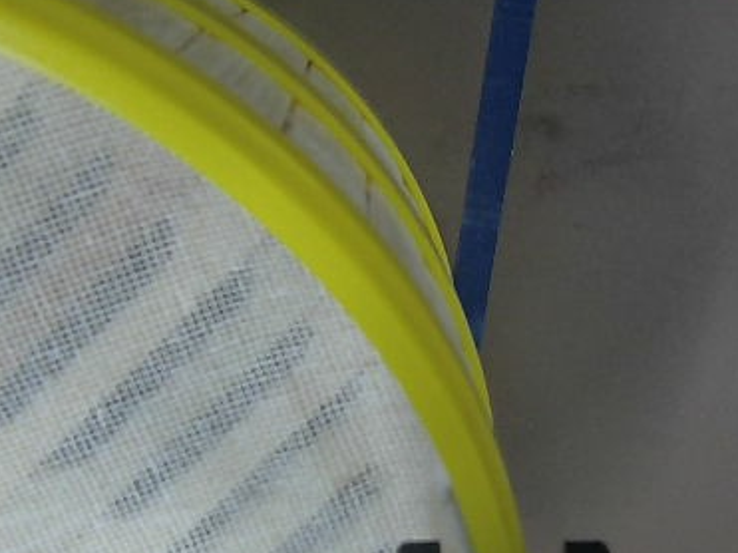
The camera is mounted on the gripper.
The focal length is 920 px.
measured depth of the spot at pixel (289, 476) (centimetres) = 16
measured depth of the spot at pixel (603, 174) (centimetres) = 23
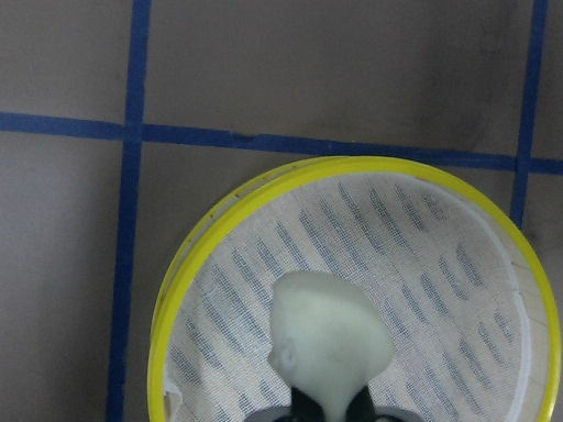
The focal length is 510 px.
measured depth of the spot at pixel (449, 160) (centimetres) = 32
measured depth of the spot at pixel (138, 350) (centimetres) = 30
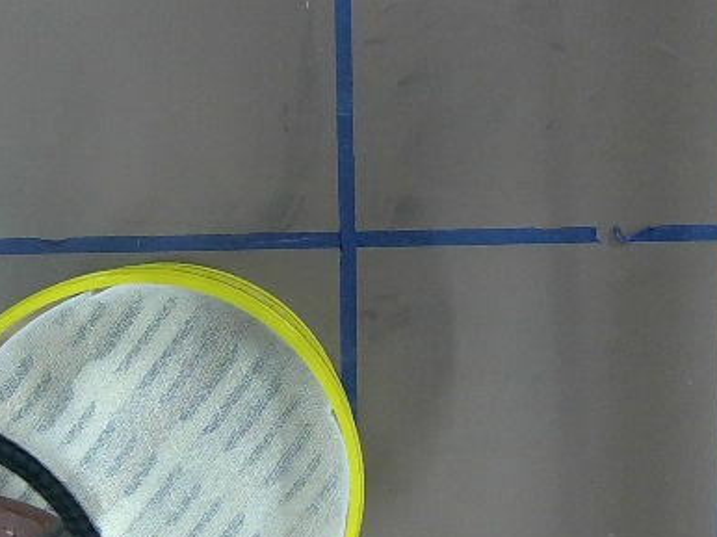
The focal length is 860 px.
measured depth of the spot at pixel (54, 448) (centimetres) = 44
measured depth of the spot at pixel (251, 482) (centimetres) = 45
